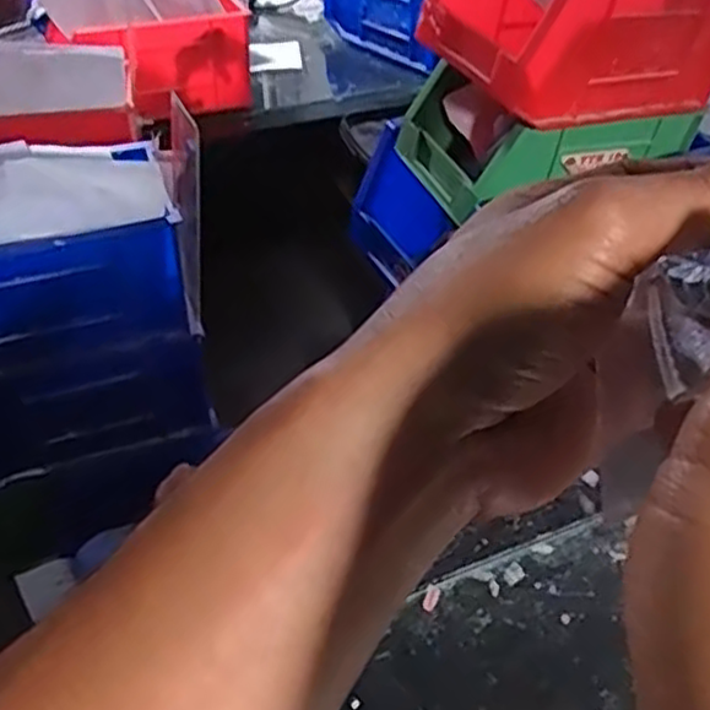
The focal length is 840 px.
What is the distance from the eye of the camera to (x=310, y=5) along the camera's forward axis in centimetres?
104.2

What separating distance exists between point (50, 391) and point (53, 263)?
9.0 cm

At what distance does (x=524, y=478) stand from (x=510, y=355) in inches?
1.33

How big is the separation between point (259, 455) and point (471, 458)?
0.050m

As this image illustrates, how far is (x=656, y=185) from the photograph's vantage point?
7.65 inches

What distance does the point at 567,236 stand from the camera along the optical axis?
0.623 ft

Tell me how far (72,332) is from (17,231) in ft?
0.218

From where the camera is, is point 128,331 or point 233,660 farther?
point 128,331

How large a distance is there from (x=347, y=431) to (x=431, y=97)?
412 millimetres

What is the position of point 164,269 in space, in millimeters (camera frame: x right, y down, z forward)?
(-110, -50, 484)

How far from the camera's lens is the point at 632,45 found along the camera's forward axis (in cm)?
47.6

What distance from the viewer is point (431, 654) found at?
13.11 inches

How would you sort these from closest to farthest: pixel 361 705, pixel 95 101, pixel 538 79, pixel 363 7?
pixel 361 705, pixel 538 79, pixel 95 101, pixel 363 7

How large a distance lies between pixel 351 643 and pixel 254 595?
0.028m

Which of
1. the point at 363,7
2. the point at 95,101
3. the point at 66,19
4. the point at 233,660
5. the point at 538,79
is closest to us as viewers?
the point at 233,660

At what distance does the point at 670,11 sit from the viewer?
469mm

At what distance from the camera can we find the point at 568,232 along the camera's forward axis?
0.623 ft

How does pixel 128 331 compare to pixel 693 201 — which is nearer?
pixel 693 201

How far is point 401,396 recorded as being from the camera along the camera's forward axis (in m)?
0.193

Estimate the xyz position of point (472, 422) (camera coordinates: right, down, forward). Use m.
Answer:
(0.028, 0.016, 0.196)

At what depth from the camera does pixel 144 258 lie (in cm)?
47.2

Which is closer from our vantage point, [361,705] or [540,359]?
[540,359]

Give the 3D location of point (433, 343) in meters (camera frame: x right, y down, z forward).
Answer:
(0.018, -0.003, 0.195)
